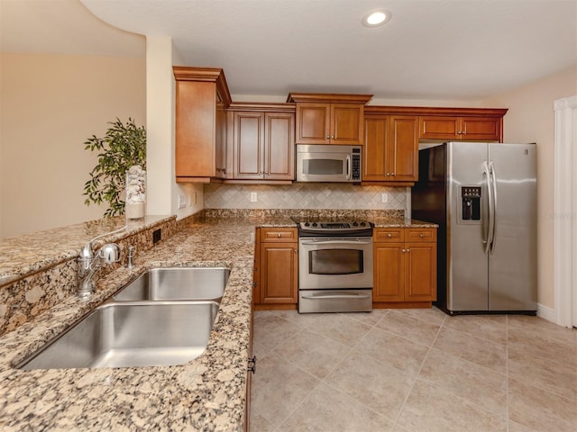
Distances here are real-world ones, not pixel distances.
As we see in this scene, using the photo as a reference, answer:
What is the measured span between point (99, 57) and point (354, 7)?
2386mm

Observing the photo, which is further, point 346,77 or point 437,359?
point 346,77

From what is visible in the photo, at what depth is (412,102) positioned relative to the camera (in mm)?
3516

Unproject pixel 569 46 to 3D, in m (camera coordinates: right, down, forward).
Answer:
(2.21, -1.34, 2.22)

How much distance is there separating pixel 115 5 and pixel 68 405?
220 cm

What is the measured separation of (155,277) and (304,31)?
1927 mm

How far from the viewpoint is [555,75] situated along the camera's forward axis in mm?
2672

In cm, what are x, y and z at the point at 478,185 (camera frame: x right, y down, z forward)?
(187, -30, 278)

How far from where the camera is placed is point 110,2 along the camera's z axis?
1723mm

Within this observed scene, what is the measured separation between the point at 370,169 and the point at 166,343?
2794mm

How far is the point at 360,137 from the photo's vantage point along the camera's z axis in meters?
3.10

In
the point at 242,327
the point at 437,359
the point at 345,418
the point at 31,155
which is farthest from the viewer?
the point at 31,155

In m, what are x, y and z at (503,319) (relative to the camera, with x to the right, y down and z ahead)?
(2.10, 1.01, 2.75)

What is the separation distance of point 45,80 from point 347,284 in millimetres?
3547

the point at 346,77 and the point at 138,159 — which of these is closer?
the point at 138,159

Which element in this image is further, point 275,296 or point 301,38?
point 275,296

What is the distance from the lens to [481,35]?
2.08m

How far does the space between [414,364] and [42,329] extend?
6.99 ft

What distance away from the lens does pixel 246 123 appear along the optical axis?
10.1 ft

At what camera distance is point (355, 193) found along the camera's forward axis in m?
3.53

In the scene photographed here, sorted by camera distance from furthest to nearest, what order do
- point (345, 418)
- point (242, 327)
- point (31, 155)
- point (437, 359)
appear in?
point (31, 155), point (437, 359), point (345, 418), point (242, 327)

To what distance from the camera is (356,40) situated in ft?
7.07

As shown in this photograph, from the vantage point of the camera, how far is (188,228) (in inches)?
102
